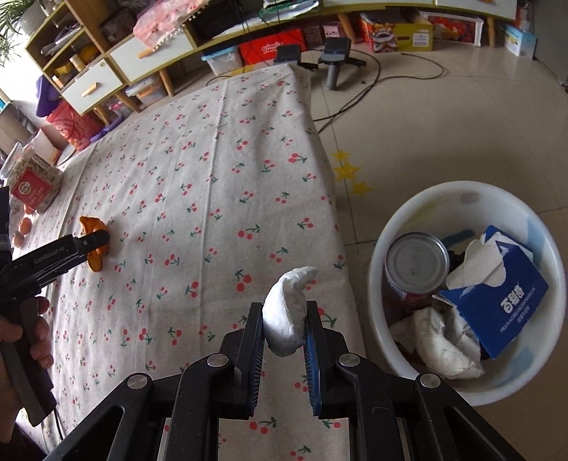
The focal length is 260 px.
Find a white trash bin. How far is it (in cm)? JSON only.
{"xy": [401, 213], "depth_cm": 19.9}
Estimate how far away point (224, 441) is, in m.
0.142
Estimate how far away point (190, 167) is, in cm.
27.1
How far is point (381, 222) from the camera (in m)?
0.534
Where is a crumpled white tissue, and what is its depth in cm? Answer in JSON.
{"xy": [288, 316], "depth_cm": 10.0}
